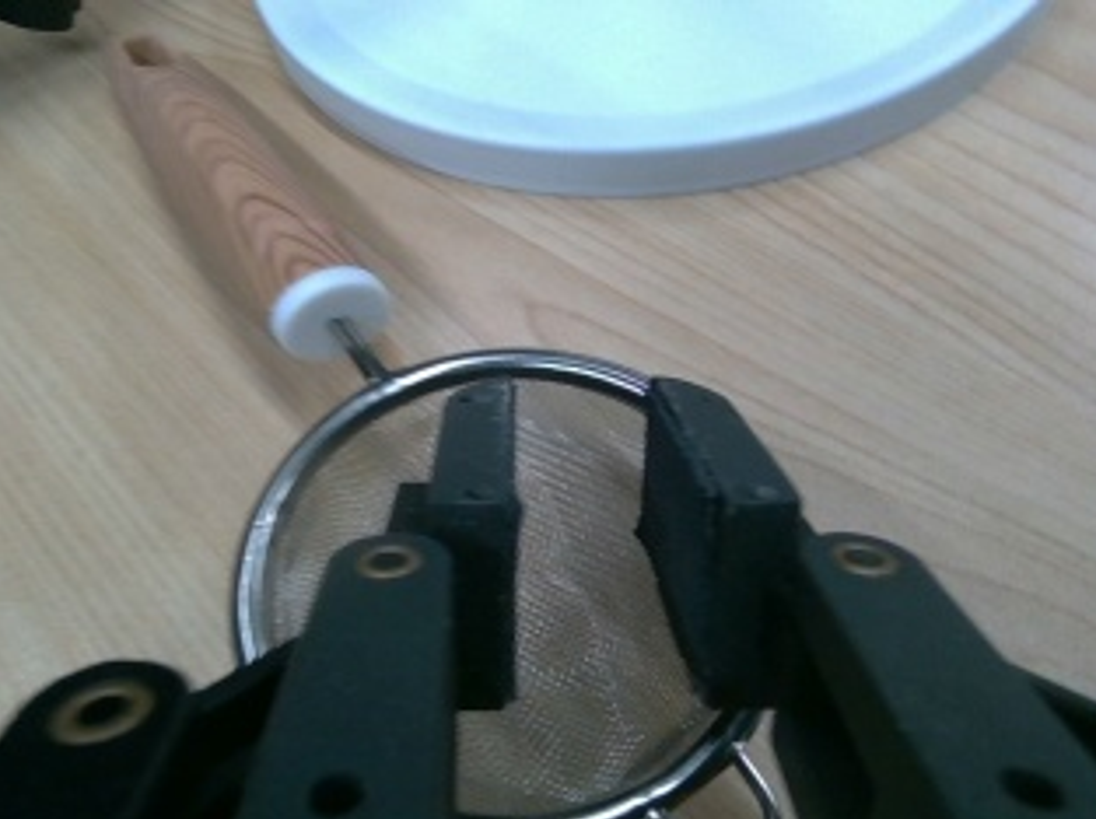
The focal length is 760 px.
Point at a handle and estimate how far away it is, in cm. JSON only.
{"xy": [285, 257], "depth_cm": 12.5}
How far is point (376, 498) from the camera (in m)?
0.12
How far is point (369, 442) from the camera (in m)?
0.12
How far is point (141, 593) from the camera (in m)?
0.13
